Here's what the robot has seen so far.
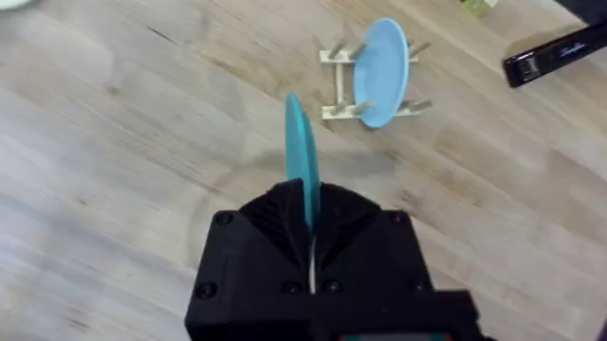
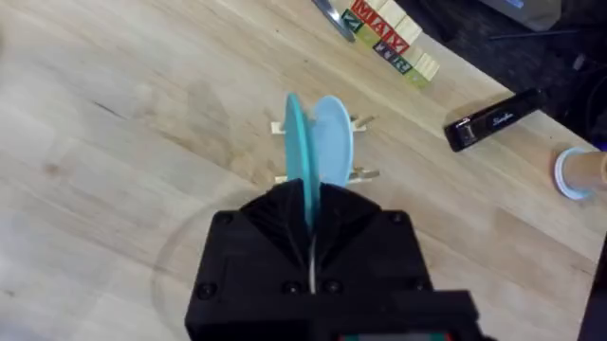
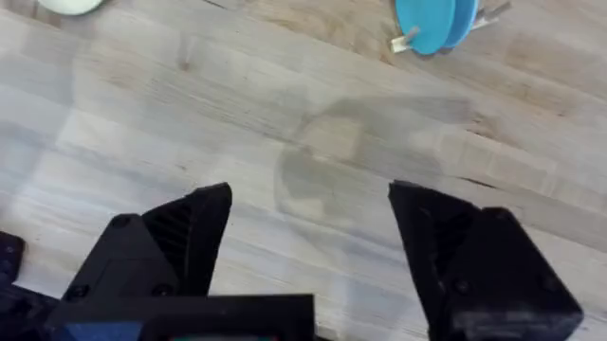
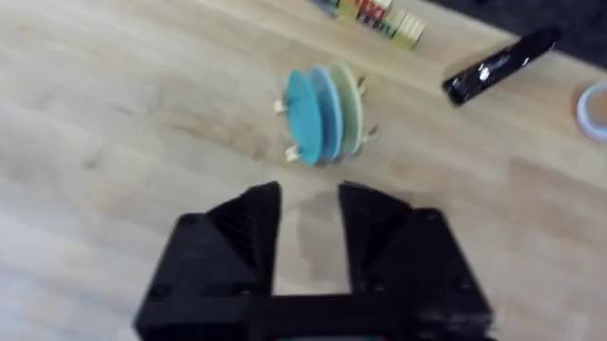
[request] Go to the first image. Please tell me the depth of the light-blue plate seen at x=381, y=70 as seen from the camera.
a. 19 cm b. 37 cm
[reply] b
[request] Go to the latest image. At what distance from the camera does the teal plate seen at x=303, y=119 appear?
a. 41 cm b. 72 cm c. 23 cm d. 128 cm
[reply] a
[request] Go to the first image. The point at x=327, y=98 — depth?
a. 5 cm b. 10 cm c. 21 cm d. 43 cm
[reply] d
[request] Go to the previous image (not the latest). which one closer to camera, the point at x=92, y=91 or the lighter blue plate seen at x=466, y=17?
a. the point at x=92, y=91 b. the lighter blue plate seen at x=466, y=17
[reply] b
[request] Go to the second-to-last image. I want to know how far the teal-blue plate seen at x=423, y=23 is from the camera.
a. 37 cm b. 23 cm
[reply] a
